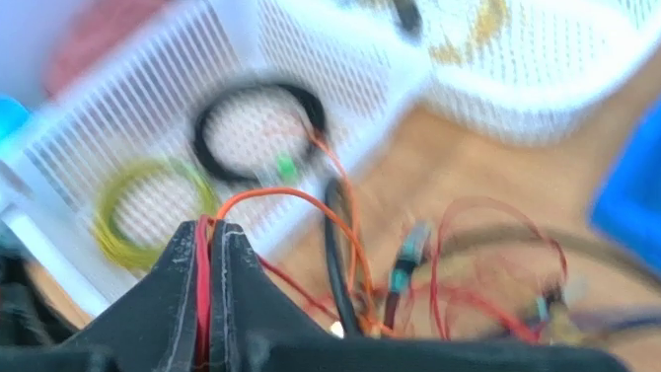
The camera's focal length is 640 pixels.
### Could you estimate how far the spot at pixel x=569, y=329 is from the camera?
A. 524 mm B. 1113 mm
A

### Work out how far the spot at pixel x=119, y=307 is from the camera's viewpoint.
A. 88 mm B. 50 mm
A

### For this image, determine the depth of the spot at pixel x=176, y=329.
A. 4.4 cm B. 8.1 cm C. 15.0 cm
B

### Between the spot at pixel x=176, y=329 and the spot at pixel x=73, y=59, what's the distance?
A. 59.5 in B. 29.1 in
B

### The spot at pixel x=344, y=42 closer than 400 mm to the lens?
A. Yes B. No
B

